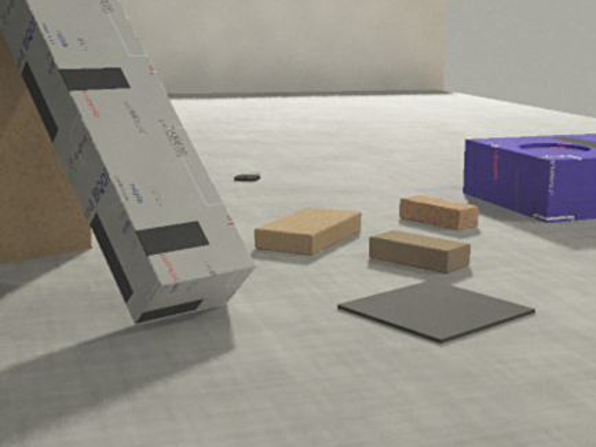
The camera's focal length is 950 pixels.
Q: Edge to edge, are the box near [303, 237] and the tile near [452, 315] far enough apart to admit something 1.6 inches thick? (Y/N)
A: Y
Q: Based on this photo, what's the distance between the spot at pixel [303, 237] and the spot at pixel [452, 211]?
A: 4.7 inches
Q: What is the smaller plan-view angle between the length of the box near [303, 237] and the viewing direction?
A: 27 degrees
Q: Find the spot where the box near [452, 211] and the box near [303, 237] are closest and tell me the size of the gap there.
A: 1.9 inches
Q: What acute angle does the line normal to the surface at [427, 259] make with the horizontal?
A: 0 degrees
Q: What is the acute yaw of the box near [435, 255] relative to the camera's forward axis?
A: 49 degrees
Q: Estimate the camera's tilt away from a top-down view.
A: 78 degrees
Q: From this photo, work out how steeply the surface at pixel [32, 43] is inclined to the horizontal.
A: 90 degrees
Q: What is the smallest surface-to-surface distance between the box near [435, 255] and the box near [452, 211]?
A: 2.8 inches
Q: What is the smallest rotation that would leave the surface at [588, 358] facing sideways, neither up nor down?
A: 90 degrees
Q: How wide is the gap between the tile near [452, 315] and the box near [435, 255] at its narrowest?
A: 0.8 inches
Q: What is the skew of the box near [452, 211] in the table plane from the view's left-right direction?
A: 50 degrees
